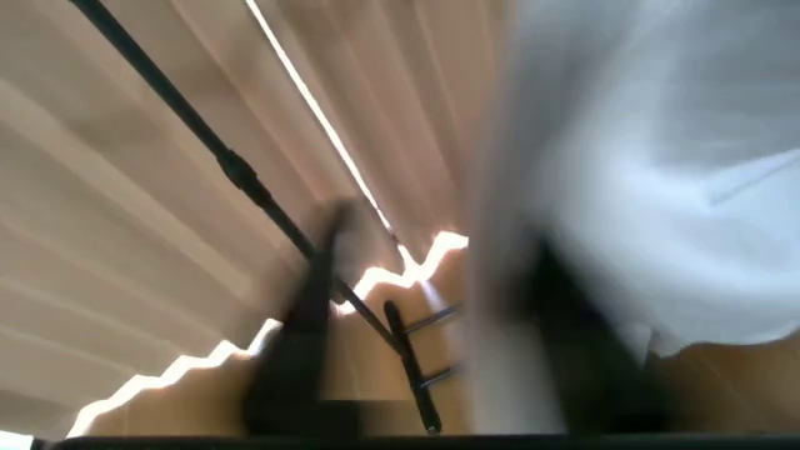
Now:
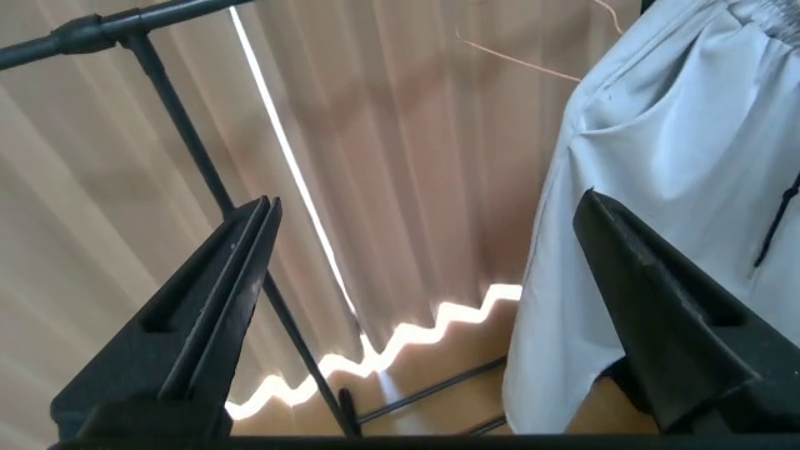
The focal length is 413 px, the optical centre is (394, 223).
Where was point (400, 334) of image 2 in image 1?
[441, 242]
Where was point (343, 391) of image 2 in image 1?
[388, 304]
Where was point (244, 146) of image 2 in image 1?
[238, 65]
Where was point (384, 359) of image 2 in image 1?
[425, 268]
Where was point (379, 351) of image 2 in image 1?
[419, 262]
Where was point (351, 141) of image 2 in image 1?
[358, 42]
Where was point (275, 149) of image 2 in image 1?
[272, 64]
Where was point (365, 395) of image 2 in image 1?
[410, 306]
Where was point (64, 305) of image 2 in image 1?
[104, 252]
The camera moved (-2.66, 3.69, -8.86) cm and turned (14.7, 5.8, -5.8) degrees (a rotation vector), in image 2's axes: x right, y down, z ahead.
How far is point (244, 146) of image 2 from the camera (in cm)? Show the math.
In image 1: (238, 65)
Lens distortion: small
Without the rotation = (238, 65) rotated by (-14.7, -5.8, 5.8) degrees = (212, 158)
Parallax in x = 212 - 244 = -32 px
Pixels from centre = 212 - 394 = -182 px
Depth = (focal length · move right - pixels from centre · move ahead) / parallax = (413 · (-2.66) - (-182) · (-8.86)) / (-32) = (-1098.58 - 1612.52) / (-32) = -2711.1 / (-32) = 84.7 cm
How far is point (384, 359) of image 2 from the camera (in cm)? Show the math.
In image 1: (425, 268)
Lens distortion: small
Without the rotation = (425, 268) rotated by (-14.7, -5.8, 5.8) degrees = (373, 382)
Parallax in y = 382 - 359 = 23 px
Pixels from centre = 382 - 223 = 159 px
Depth = (focal length · move down - pixels from centre · move ahead) / parallax = (413 · 3.69 - 159 · (-8.86)) / 23 = (1523.97 - (-1408.74)) / 23 = 2932.71 / 23 = 127.5 cm
